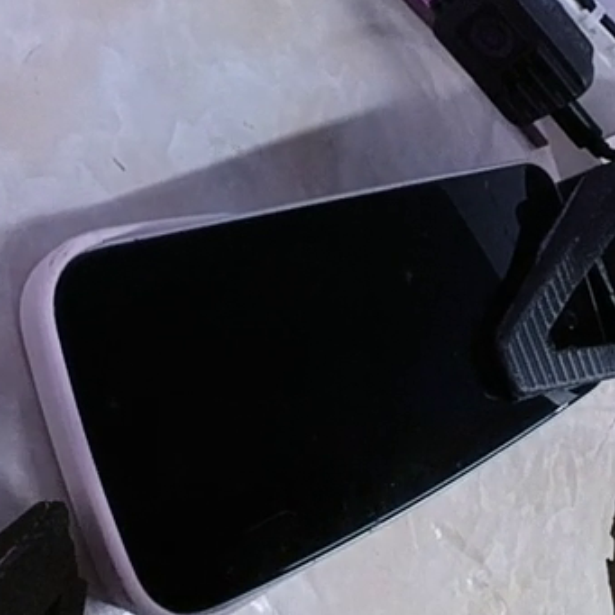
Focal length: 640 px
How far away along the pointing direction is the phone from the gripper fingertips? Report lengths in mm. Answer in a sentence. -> That'd be 31 mm.
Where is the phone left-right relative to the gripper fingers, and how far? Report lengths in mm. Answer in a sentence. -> My estimate is 12 mm left.
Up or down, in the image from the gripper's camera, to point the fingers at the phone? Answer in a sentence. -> It's up.
